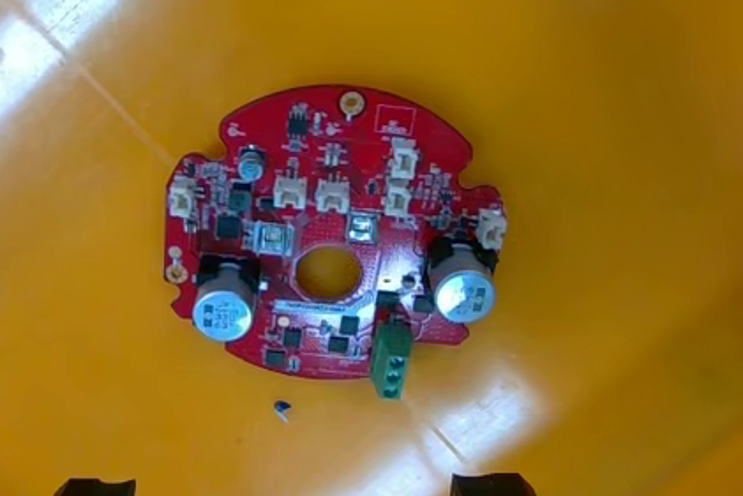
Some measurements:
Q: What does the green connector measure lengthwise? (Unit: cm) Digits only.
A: 2.1
